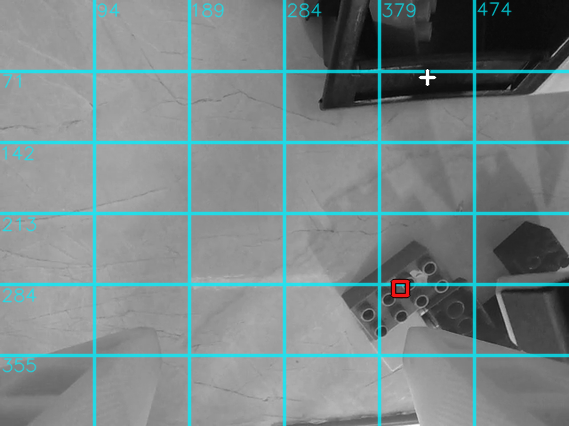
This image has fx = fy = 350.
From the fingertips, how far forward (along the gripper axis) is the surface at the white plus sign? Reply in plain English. Close to 11.8 cm.
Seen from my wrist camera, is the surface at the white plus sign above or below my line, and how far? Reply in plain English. Jog 5.8 cm up.
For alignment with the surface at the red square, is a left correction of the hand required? No
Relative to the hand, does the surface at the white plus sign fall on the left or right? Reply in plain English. right
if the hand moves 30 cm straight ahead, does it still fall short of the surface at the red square No
